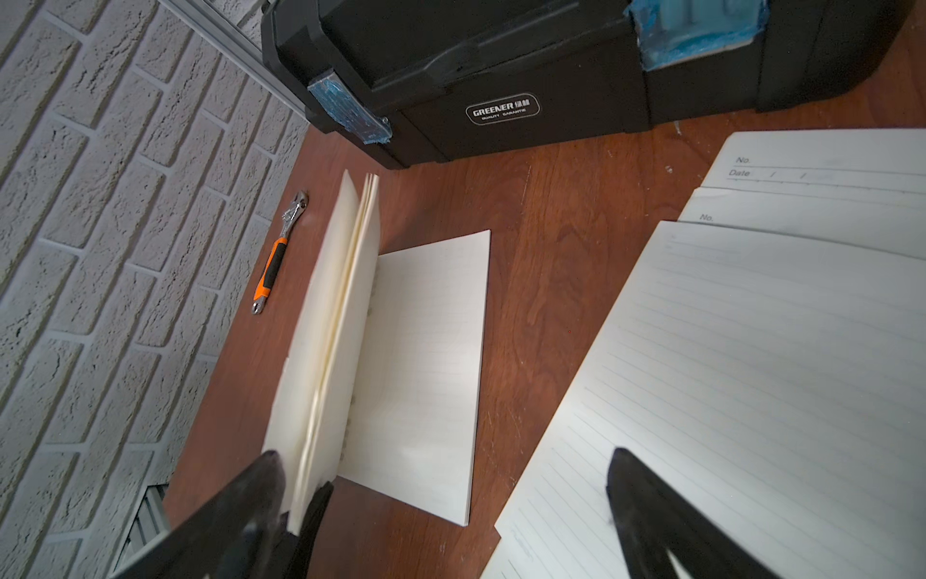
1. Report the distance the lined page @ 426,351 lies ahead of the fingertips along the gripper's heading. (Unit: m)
The lined page @ 426,351 is 0.167 m ahead.
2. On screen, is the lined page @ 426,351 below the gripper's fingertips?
No.
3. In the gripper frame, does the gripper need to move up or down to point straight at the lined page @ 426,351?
Move down.
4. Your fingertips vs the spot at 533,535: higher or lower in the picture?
The fingertips are higher in the picture.
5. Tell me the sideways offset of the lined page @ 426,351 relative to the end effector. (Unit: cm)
I'd say 2.1 cm to the left.
